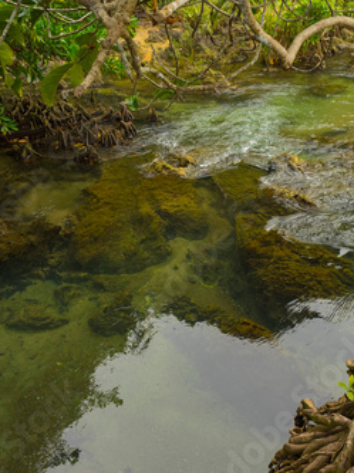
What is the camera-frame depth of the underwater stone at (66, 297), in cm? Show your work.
Edge pixels: (54, 294), (81, 294)
Real span parallel to the image plane ≈ 27.8 cm
Apparent span = 81 − 54 = 27 px
Focal length ≈ 490 px
Distance = focal length × real span ÷ apparent span = 490 × 27.8 ÷ 27 = 504.5 cm
